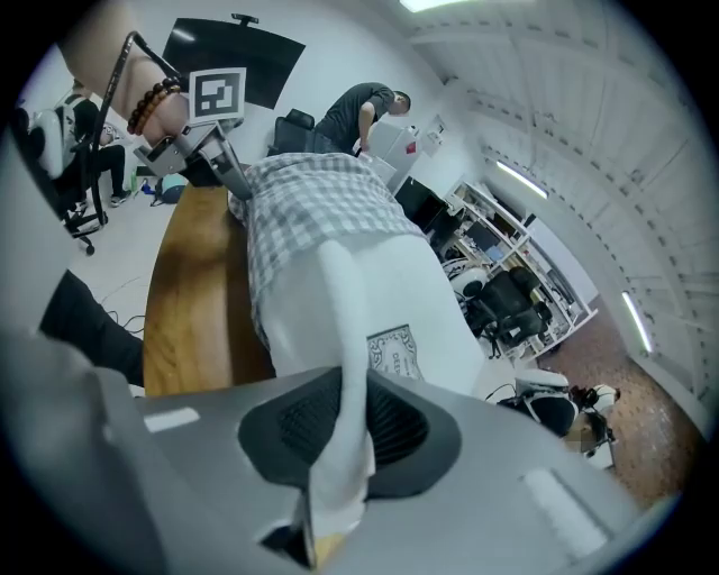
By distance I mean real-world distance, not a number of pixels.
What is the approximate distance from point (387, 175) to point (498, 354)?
10.014 ft

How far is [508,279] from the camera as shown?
1.227m

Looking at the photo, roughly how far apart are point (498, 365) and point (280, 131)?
4.154 m

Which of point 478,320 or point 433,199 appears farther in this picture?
point 433,199

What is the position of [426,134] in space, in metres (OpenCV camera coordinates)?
(0.971, -2.135, 1.912)

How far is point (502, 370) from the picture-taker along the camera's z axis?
6.667ft

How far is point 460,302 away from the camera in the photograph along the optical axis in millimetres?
1270

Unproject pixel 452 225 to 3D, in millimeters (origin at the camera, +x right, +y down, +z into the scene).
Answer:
(1209, -743, 2003)

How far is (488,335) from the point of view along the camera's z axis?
7.599ft

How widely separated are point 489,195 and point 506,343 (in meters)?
3.428

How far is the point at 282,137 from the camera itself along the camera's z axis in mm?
1385

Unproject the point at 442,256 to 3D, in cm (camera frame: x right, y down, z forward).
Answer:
(117.4, -36.5, 226.9)

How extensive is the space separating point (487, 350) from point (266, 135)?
4.009m

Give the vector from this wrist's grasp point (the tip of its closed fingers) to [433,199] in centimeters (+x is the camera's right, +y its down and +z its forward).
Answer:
(74.8, -88.4, 143.1)

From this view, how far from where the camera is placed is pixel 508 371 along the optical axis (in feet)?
6.947

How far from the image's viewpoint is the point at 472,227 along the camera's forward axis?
9.307 ft

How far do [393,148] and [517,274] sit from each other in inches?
71.97

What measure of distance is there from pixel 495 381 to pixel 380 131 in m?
3.558

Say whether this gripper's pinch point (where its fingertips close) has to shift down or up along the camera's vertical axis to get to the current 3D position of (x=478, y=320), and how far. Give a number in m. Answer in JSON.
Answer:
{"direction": "down", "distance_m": 0.223}

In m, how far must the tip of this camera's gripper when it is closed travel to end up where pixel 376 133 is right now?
2.550

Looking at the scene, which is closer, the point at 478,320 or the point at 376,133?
the point at 478,320

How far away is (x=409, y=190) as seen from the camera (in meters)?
1.551

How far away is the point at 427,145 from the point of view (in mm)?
2068
